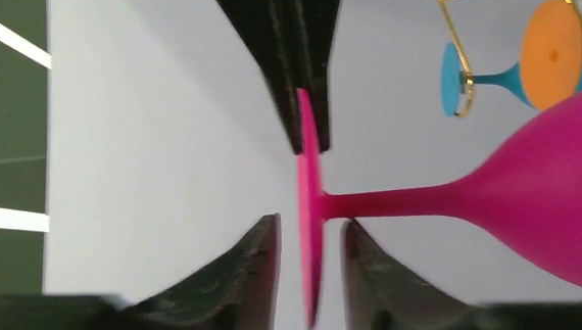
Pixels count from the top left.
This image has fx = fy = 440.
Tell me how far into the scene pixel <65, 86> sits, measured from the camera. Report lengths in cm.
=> ~80.6 centimetres
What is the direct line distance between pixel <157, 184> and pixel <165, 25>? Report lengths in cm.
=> ~28.8 centimetres
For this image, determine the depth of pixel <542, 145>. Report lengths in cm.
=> ~12.8 centimetres
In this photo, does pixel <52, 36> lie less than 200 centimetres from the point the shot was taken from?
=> yes
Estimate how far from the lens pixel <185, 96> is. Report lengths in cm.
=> ~76.8 centimetres
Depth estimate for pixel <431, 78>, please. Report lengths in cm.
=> ~70.9 centimetres
